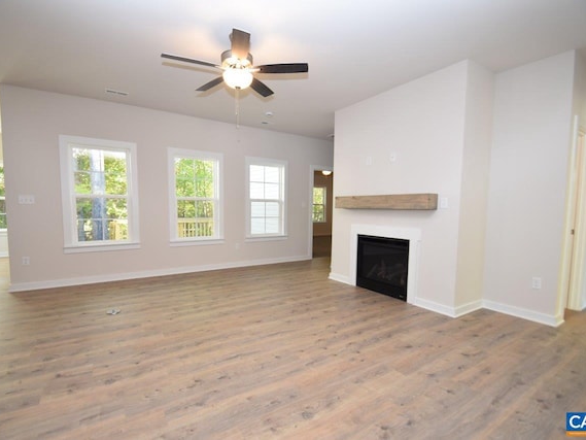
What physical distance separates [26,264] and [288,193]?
4.54m

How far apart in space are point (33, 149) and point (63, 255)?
1563mm

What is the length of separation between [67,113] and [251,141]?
2.97 metres

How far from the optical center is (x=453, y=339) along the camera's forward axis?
2.64 metres

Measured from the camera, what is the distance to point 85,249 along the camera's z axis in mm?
4425

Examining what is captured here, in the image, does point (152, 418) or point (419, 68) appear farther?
point (419, 68)

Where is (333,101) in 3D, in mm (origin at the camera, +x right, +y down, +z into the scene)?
(604, -1778, 4256)

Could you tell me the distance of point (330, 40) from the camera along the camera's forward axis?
8.83 feet

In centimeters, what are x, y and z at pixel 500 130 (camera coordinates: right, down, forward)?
(242, -105, 331)

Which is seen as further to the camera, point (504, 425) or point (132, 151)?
point (132, 151)

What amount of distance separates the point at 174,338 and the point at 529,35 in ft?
14.0

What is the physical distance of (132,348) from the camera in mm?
2454

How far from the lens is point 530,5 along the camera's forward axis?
7.13ft

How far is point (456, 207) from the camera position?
3.15 metres

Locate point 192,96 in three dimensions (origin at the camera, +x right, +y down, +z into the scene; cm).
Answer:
(-147, -180, 413)

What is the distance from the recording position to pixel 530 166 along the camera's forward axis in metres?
3.10

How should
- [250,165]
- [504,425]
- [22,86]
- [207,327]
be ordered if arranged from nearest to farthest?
[504,425]
[207,327]
[22,86]
[250,165]

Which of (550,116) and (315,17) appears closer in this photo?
(315,17)

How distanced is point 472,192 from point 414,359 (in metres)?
2.03

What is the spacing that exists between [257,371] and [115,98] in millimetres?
4390

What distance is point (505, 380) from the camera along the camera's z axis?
2.02m

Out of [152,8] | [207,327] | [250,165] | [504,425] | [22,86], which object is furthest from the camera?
[250,165]

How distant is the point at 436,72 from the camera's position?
328 centimetres
